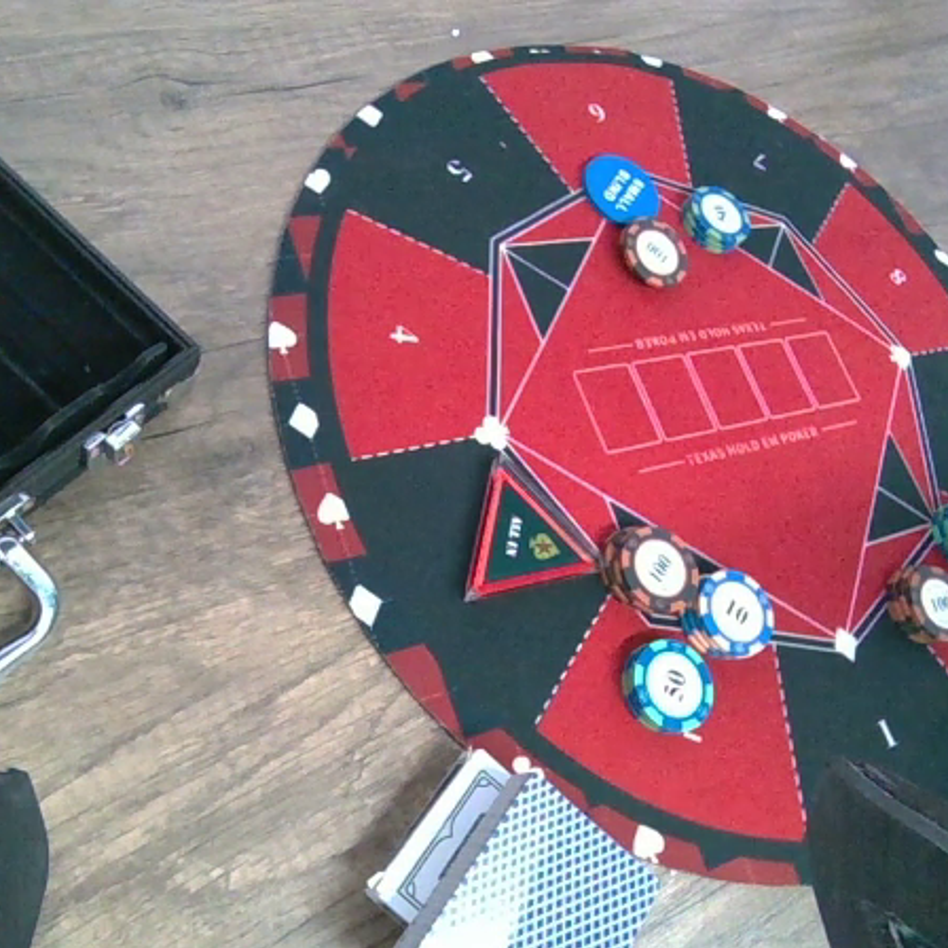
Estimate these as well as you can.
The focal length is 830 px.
Operator: After mirroring the image top-to-bottom, on which side of the gripper, right or left, would the triangle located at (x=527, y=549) sit?
Robot: right
Operator: Would the blue disc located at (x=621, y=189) have a bigger row number than the triangle in an image array where row 0 is the top?
Robot: no
